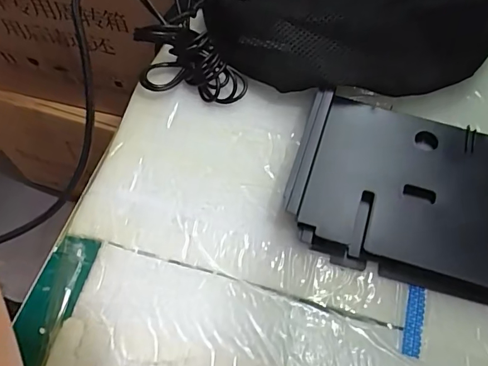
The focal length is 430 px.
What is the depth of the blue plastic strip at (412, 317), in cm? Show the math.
Endpoints: (418, 286), (410, 357)
Real size ≈ 4.8 cm
Size in pixels = √((418 - 410)² + (357 - 286)²) = 71 px
Depth = focal length · real size / size in pixels = 430 · 4.8 / 71 = 29.1 cm
